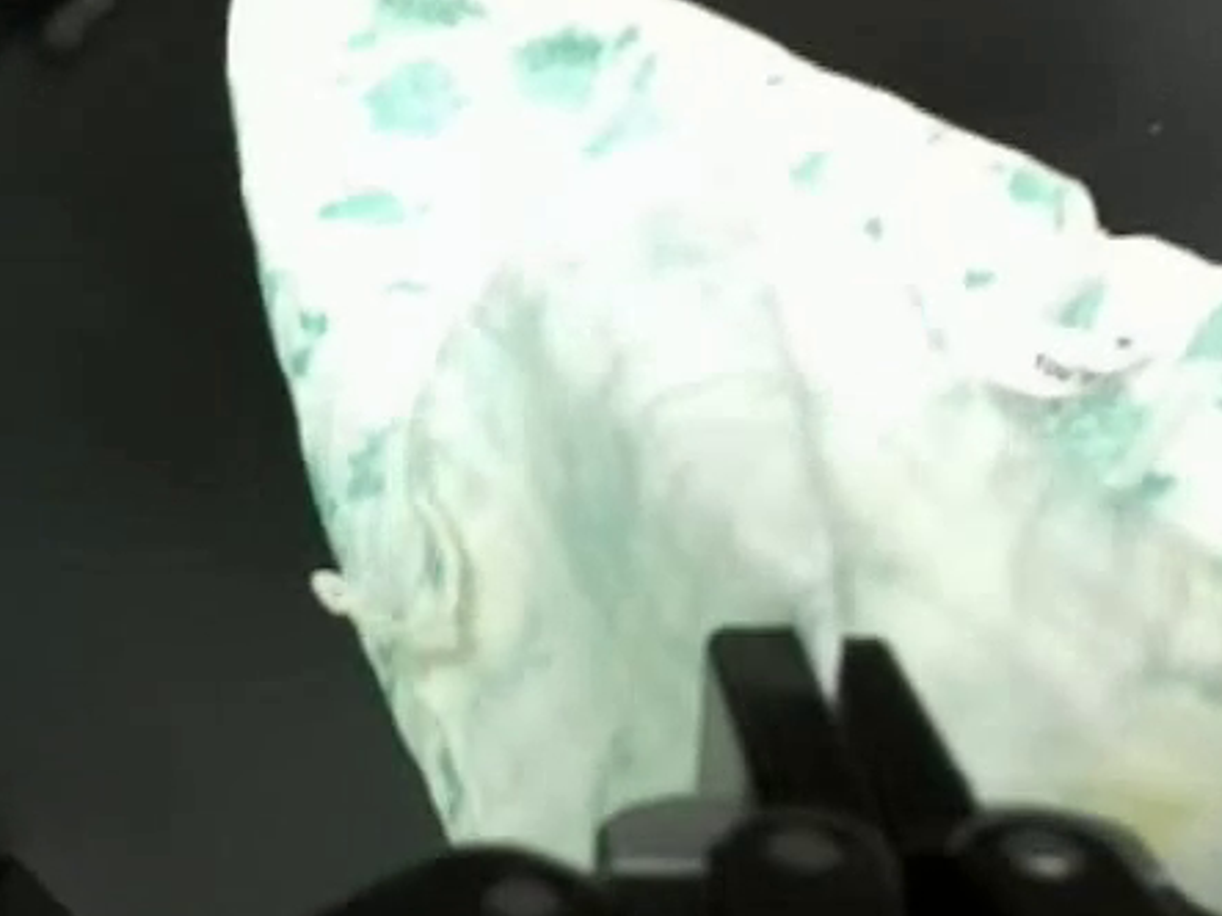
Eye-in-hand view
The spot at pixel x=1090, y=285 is 28 millimeters above the work surface.
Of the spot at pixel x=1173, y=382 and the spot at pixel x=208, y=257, the spot at pixel x=1173, y=382 is higher.
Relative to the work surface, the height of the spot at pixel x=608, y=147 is 29 millimeters.
